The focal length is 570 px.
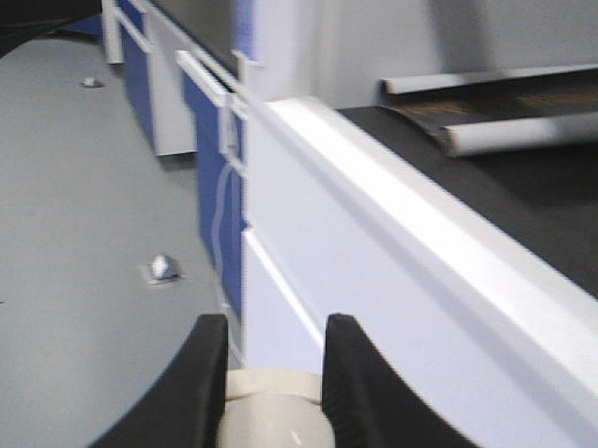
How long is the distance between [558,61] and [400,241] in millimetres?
522

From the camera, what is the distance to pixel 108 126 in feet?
9.469

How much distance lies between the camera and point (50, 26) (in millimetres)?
291

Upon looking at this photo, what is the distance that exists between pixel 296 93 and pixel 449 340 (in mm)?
378

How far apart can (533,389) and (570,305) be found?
0.062m

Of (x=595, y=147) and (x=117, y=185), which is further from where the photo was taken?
(x=117, y=185)

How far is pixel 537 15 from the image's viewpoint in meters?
0.778

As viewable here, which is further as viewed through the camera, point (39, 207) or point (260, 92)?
point (39, 207)

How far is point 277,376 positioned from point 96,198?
2.265 meters

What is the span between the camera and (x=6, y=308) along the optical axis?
164.7cm

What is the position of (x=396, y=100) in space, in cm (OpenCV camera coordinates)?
(12.5, -15.9, 73.6)

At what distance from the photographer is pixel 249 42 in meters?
0.695

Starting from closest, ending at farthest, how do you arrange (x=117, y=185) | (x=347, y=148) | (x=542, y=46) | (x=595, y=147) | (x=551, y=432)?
(x=551, y=432) < (x=347, y=148) < (x=595, y=147) < (x=542, y=46) < (x=117, y=185)

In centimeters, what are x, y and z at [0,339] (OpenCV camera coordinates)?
(-81.4, 31.7, 154.0)

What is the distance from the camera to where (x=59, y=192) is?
2260 millimetres

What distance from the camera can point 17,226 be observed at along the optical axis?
2.036m

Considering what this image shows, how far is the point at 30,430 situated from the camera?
1.295 metres

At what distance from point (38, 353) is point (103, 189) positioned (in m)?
0.946

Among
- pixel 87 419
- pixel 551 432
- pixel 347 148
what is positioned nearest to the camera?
pixel 551 432

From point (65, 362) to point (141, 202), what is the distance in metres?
0.872

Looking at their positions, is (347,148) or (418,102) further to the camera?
(418,102)

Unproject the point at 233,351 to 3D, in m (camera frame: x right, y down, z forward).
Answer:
(-0.179, 0.347, 1.553)

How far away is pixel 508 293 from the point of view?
1.264 feet
